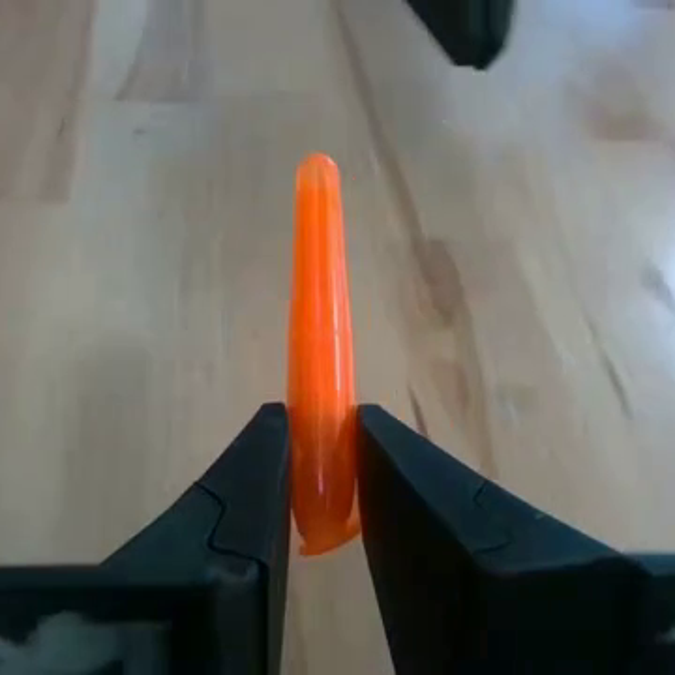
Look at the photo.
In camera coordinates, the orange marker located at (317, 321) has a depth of 4.7 inches.
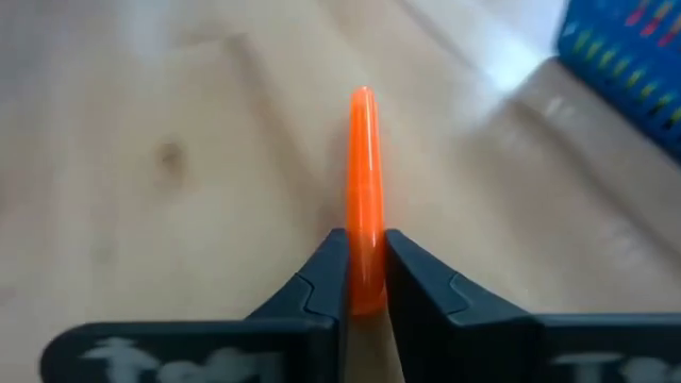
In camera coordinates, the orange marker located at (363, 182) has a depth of 4.6 inches.
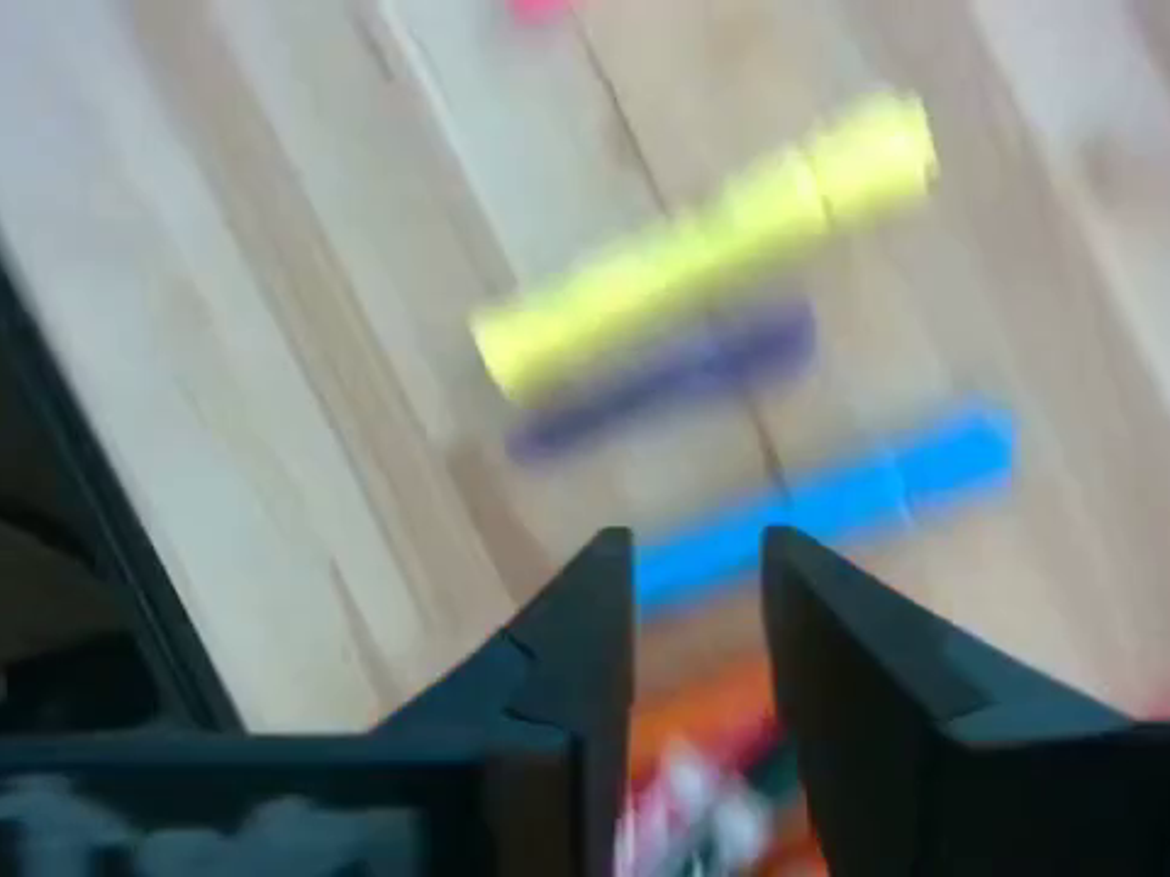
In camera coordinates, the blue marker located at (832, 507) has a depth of 8.2 inches.
